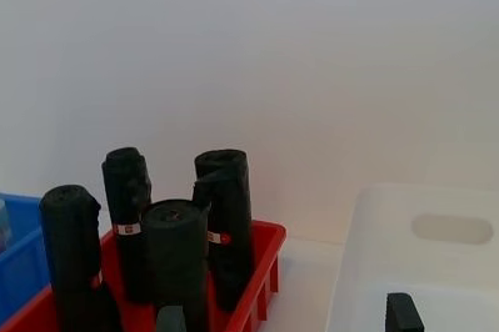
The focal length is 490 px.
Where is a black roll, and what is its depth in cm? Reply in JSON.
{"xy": [221, 170], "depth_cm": 43.1}
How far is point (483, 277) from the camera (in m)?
0.503
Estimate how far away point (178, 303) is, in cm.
35.1
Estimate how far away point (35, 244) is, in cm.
50.4
